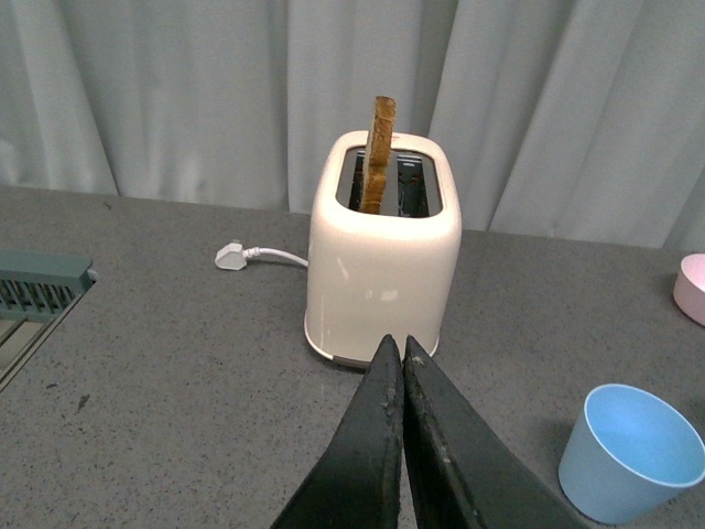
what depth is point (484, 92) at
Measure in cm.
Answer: About 54.3 cm.
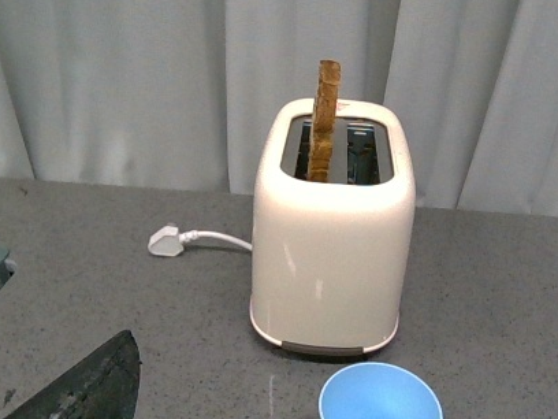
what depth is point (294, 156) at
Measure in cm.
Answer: About 45.7 cm.
